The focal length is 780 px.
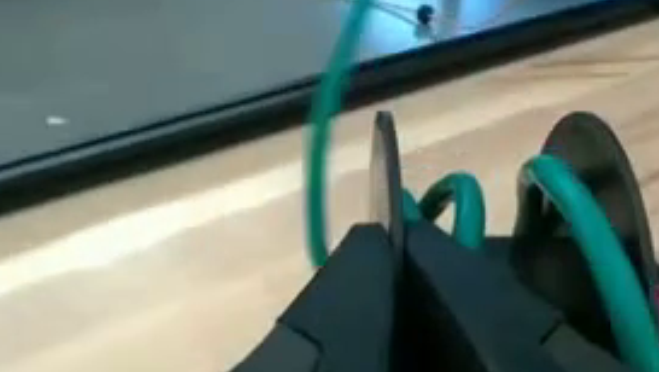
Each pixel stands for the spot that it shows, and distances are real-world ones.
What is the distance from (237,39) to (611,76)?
2082mm

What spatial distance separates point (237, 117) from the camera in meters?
0.446

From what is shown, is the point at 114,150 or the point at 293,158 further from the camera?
the point at 293,158

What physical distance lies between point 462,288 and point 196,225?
1.034 feet

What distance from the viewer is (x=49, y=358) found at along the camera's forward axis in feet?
1.023

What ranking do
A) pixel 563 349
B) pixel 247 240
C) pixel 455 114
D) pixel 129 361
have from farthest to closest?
pixel 455 114
pixel 247 240
pixel 129 361
pixel 563 349

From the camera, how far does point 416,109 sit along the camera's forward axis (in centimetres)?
49.7

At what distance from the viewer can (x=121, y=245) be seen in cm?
37.1

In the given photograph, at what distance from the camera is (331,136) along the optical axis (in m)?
0.465

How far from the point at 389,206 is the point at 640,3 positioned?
61.5cm

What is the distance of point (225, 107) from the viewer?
0.450m

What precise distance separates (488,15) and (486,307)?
2.949m

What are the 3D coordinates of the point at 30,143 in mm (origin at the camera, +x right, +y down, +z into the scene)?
(-752, -107, 1933)

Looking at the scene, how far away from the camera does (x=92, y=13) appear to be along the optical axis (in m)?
2.635

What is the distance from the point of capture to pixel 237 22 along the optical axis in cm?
264.8

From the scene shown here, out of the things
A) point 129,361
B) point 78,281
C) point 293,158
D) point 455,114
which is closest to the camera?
point 129,361

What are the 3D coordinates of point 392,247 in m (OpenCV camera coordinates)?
(0.007, 0.007, 0.095)

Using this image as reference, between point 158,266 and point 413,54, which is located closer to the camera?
point 158,266

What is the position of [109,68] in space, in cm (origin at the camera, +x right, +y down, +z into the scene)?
(-66.0, -35.2, 230.5)

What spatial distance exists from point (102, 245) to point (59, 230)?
25 mm

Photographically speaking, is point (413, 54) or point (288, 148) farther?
point (413, 54)

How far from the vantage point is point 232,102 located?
17.91 inches

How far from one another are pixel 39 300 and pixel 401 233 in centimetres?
27.7
